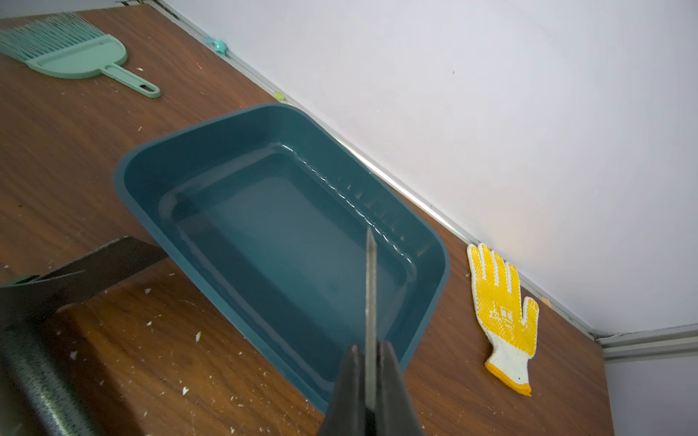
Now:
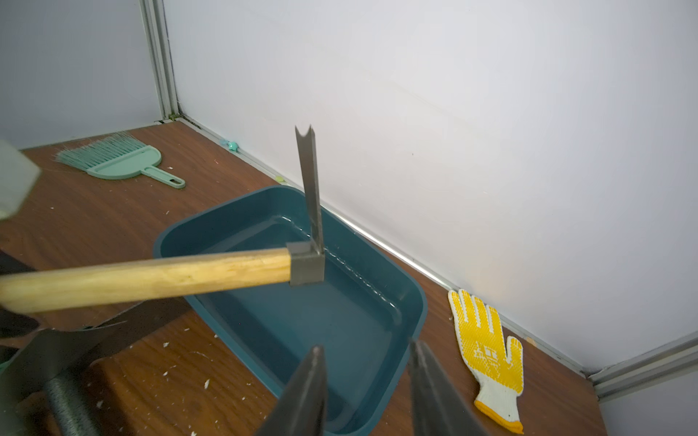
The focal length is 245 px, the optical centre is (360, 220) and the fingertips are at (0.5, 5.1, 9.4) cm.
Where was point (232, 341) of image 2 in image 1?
[217, 297]
